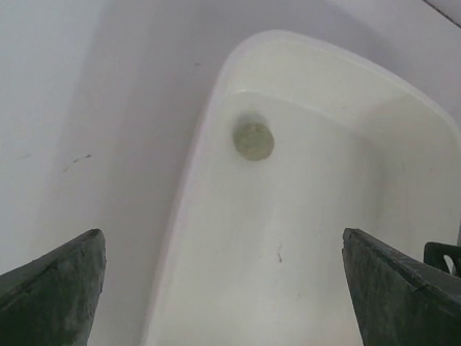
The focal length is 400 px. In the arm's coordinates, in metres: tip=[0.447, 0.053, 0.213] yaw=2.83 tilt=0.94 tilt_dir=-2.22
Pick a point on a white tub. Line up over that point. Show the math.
White tub: pixel (196, 162)
Where the gripper would land: (124, 211)
Gap right in the image ≈ 0.034 m
Gap up in the image ≈ 0.036 m
Image right, in the arm's axes = (cos(yaw), sin(yaw)) = (cos(2.83), sin(2.83)) = (-0.952, 0.307)
Image up, in the arm's axes = (-sin(yaw), cos(yaw)) = (-0.307, -0.952)
Move = gap right × image right + gap up × image up = 0.034 × (-0.952, 0.307) + 0.036 × (-0.307, -0.952) = (-0.043, -0.024) m
New position = tip + move = (0.447, 0.053) + (-0.043, -0.024) = (0.404, 0.029) m
Distance to move = √((-0.043)² + (-0.024)²) = 0.049 m
Lined up before the move (within 0.02 m)? 0.049 ≥ 0.02, so no
